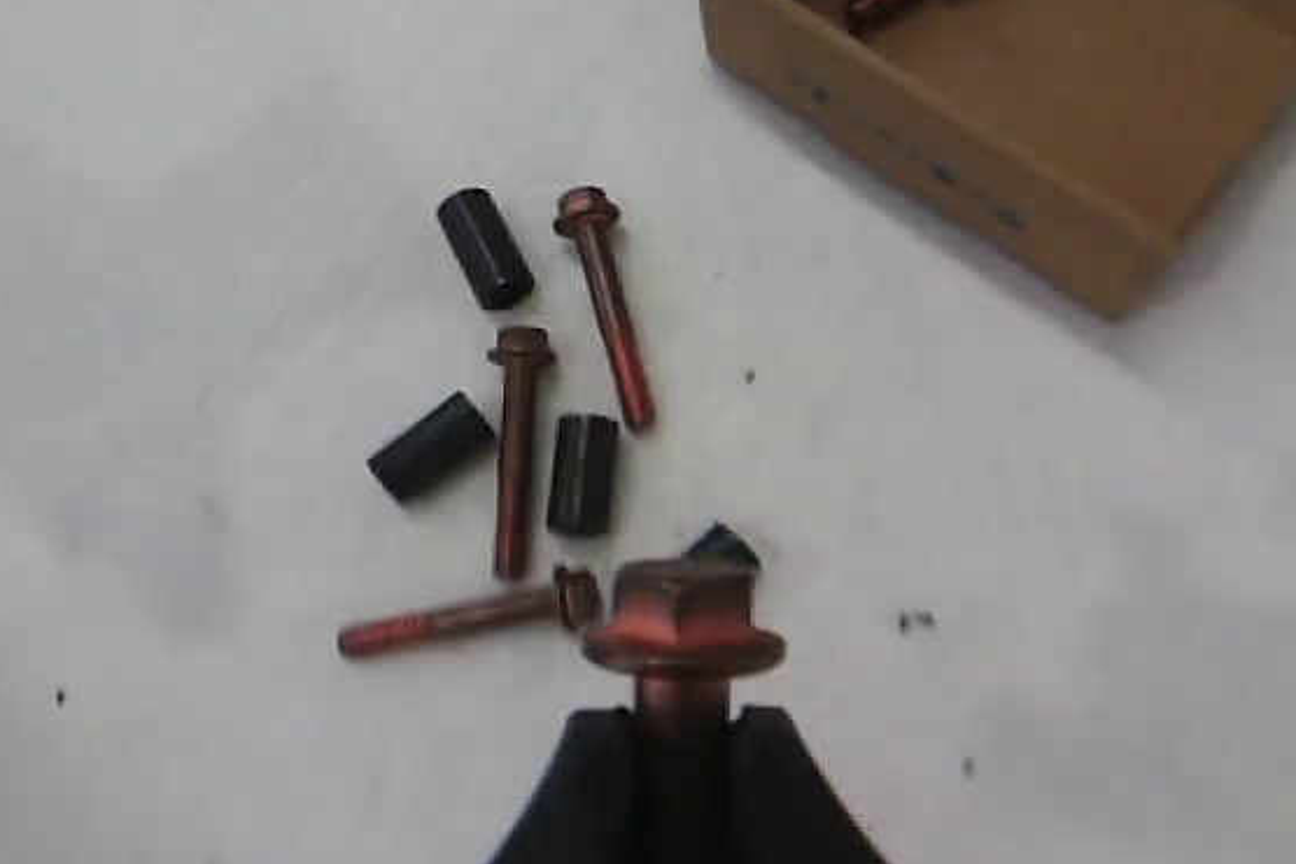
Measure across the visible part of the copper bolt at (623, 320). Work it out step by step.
Real size ≈ 6.6 cm
Opposite edges: (575, 188), (654, 405)
Size in pixels = √((654 − 575)² + (405 − 188)²) = 231 px
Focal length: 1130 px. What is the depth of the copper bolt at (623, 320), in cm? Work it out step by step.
Distance = focal length × real size / size in pixels = 1130 × 6.6 / 231 = 32.3 cm
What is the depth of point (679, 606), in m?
0.104
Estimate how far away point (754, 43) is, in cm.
31.9
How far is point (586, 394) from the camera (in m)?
0.330
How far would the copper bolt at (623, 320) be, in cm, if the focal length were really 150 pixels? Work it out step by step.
Distance = focal length × real size / size in pixels = 150 × 6.6 / 231 = 4.3 cm
